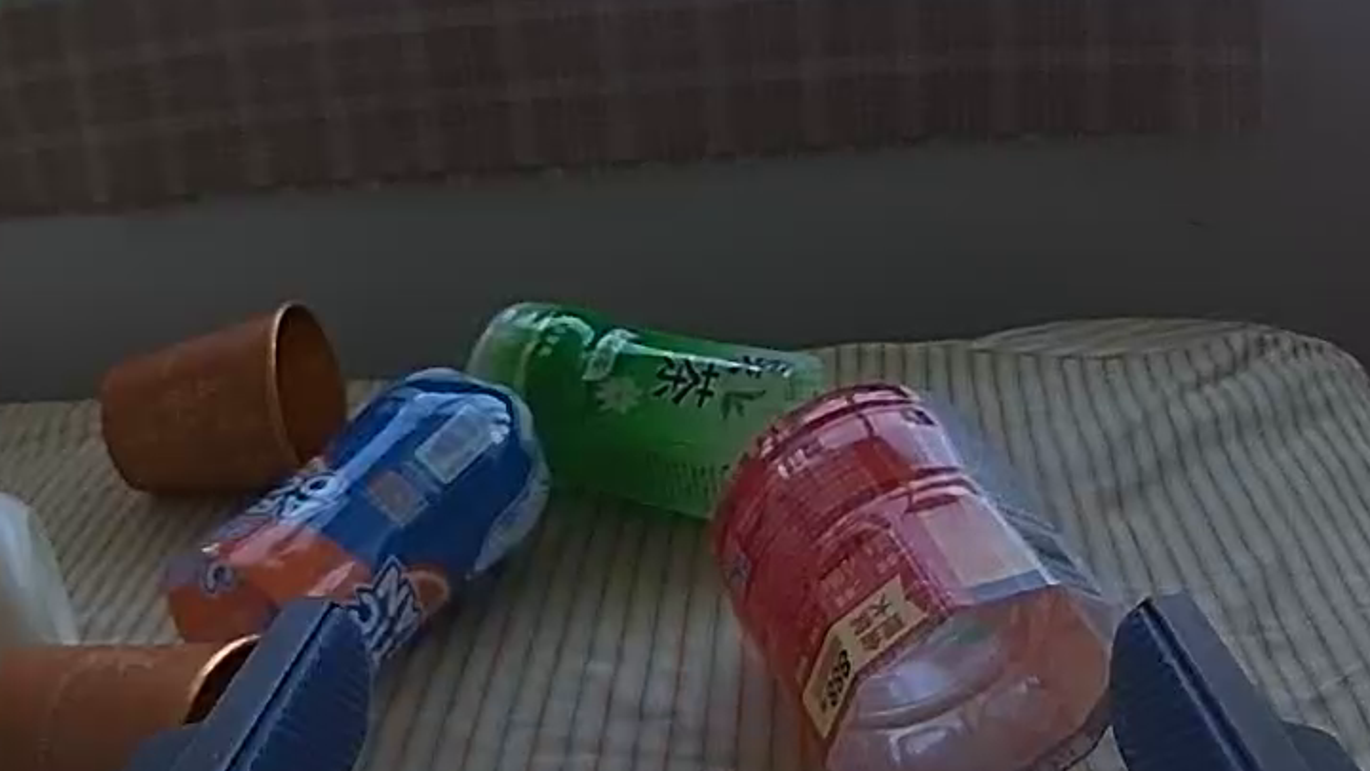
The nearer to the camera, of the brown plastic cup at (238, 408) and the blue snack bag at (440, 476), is the blue snack bag.
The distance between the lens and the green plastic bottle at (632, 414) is 14.8 in.
